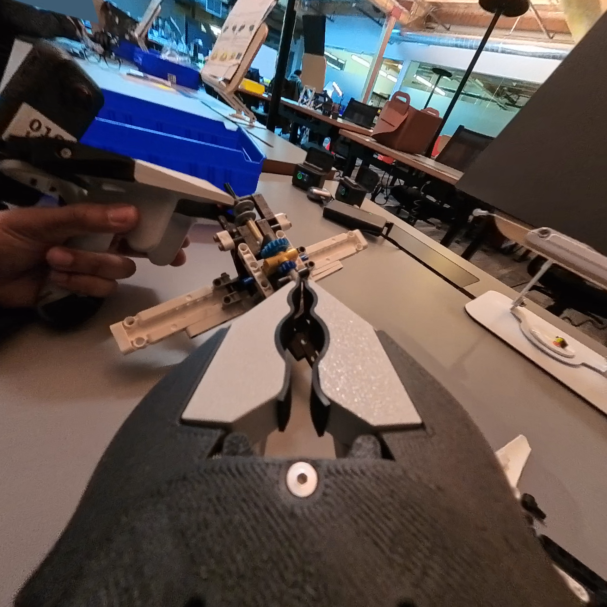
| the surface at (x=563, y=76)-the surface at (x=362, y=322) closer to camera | the surface at (x=362, y=322) |
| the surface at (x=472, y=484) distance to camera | 5 cm |
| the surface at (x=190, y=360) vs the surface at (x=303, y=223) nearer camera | the surface at (x=190, y=360) |
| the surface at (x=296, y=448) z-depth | 18 cm |
